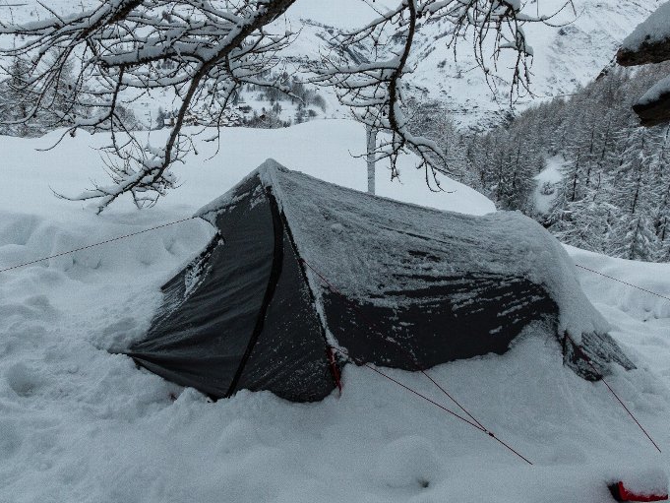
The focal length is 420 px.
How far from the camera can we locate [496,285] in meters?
3.54

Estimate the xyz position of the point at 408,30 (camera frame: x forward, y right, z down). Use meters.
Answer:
(3.53, 0.59, -1.87)

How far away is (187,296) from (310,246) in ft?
4.46

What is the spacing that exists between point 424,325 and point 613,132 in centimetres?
4118

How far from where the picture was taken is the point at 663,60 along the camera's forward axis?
2238 millimetres

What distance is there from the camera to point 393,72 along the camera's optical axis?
3.85 metres

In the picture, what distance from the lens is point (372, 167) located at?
38.3ft

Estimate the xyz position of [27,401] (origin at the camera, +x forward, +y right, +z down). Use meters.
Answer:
(2.83, -2.25, 1.09)

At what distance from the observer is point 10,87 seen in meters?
2.88

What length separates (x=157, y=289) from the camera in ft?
14.5

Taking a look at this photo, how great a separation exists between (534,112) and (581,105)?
442 inches

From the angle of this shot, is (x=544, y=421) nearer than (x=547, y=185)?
Yes

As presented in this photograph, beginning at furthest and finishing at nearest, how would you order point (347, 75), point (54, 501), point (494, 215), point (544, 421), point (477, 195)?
point (477, 195)
point (494, 215)
point (347, 75)
point (544, 421)
point (54, 501)

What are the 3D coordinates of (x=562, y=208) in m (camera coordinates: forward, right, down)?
(38.24, 18.88, -3.85)

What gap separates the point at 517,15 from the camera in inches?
142

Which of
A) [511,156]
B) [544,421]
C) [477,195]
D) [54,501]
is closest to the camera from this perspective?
[54,501]

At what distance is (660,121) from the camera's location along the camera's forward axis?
2.51 meters

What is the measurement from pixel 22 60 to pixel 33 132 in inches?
1074

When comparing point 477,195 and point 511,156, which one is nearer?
point 477,195

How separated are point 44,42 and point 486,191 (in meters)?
50.4

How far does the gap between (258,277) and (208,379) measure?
897 millimetres

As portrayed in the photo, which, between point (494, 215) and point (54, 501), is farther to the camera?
point (494, 215)

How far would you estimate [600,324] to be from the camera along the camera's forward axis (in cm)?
385
